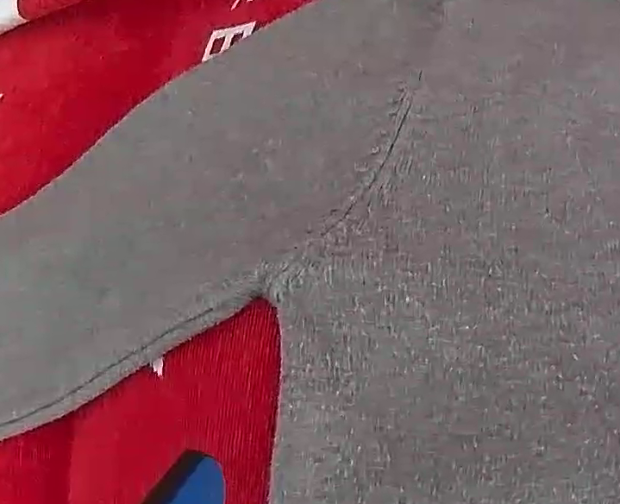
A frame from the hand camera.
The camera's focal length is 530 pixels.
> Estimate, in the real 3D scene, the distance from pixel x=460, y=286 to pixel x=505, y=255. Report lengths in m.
Straight line: 0.020 m.
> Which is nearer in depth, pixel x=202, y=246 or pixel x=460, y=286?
It's pixel x=460, y=286.
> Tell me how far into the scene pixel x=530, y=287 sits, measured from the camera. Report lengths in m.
It's about 0.175 m away.
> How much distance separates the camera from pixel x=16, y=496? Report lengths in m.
The depth is 0.231 m.
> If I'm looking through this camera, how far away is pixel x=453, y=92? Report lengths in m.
Estimated at 0.207 m.
